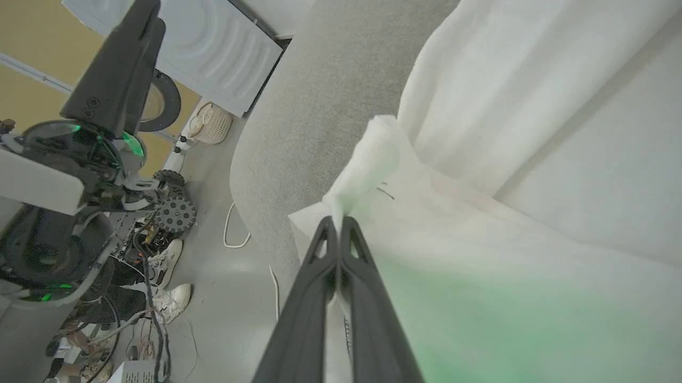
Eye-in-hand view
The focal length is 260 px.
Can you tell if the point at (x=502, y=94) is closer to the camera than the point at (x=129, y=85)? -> yes
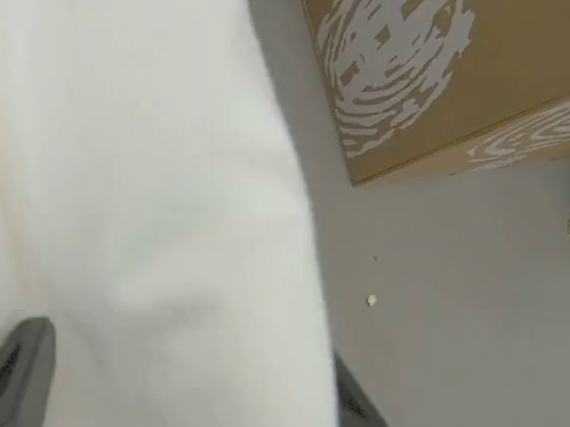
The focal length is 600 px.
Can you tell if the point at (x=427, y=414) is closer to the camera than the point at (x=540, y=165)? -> yes
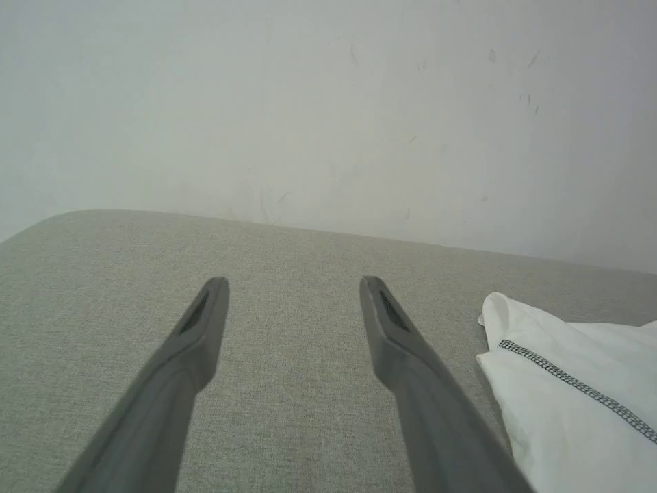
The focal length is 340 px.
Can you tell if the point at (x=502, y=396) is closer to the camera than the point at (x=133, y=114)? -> yes
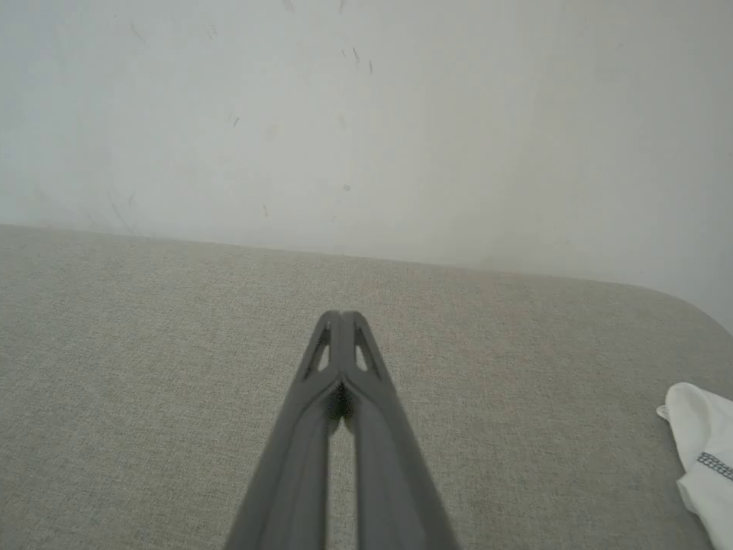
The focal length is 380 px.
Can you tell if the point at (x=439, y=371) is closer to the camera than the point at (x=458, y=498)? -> no
